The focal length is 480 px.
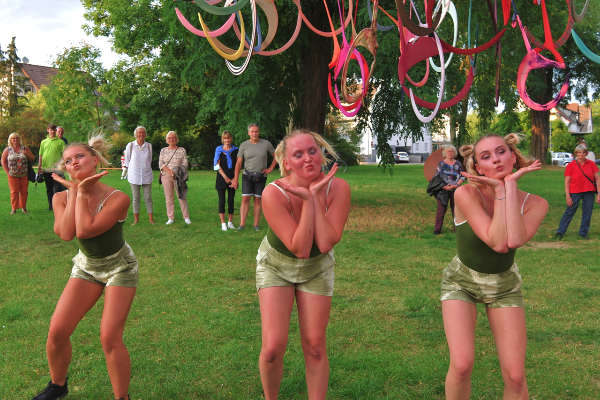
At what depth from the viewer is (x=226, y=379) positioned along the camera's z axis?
12.4 ft

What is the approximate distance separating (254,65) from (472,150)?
7931 millimetres

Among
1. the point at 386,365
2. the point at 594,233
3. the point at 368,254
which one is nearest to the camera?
the point at 386,365

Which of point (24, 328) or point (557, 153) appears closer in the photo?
point (24, 328)

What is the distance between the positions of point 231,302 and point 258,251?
8.77 ft

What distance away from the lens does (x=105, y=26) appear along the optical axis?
1332 inches

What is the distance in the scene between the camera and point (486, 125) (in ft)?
47.3

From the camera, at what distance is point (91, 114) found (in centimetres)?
3881

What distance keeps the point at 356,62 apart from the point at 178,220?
5458 mm

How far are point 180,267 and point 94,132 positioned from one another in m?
3.84

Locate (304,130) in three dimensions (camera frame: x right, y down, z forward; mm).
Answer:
(30, -475, 3273)

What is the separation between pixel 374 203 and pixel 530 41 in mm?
9283

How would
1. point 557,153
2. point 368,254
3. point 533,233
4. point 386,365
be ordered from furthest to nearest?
point 557,153 → point 368,254 → point 386,365 → point 533,233

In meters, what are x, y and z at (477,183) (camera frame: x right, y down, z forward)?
(1.12, -0.10, 3.02)

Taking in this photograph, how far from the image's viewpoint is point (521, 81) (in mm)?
5477

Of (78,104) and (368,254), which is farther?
(78,104)

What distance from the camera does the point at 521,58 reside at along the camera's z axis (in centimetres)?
1199

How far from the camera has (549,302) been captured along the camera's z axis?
221 inches

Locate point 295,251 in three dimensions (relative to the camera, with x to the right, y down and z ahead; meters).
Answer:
(-0.03, 0.31, 2.86)

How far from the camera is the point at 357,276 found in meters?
6.82

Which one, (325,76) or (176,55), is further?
(176,55)

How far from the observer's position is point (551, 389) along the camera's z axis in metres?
3.54

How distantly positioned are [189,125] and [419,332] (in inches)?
1300
